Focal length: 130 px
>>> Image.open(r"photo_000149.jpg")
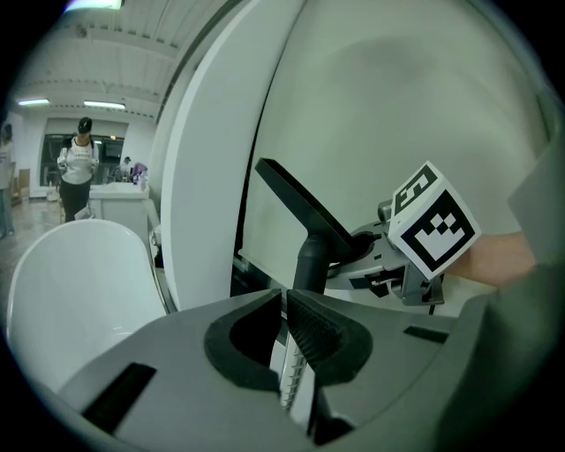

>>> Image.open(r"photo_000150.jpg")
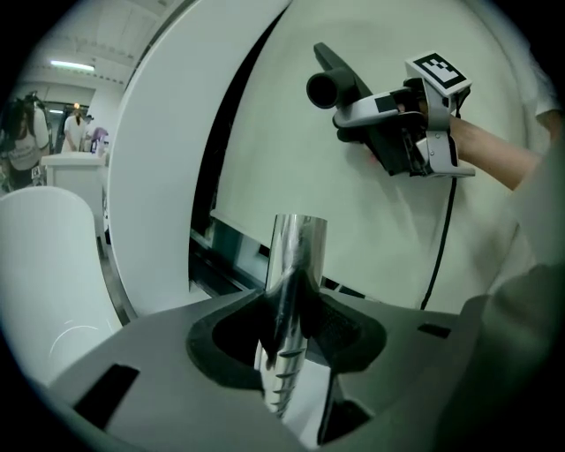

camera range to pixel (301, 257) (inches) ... 3
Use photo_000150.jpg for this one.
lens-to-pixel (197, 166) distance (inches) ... 11
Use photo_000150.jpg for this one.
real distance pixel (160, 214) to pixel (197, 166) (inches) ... 6
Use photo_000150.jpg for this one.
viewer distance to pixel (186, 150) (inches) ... 9
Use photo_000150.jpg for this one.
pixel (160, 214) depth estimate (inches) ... 9
